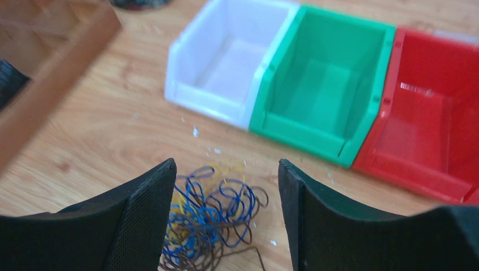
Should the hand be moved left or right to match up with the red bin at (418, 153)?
Right
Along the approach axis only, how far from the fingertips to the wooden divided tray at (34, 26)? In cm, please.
Approx. 29 centimetres
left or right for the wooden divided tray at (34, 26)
Left
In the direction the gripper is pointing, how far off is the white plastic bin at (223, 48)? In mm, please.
Approx. 283 millimetres
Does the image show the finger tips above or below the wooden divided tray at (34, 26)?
Below
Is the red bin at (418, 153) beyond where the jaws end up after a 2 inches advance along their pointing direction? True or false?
True
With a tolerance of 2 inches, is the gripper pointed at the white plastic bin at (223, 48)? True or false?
False
